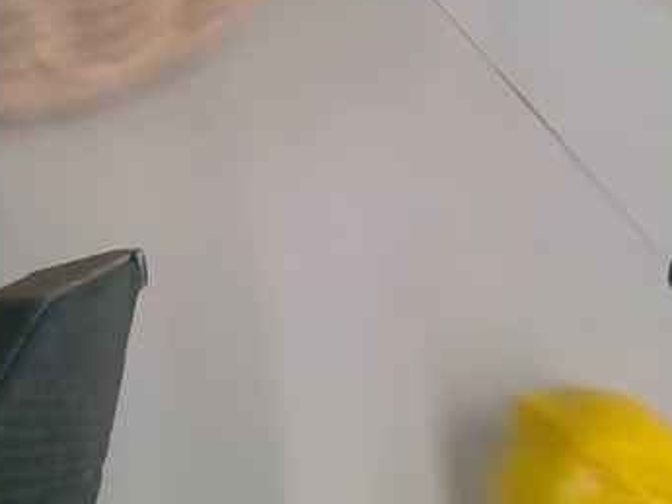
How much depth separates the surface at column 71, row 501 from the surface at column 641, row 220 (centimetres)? 21.0
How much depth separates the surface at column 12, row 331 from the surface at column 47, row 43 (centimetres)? 12.3
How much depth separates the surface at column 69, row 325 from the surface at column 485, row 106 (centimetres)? 22.0
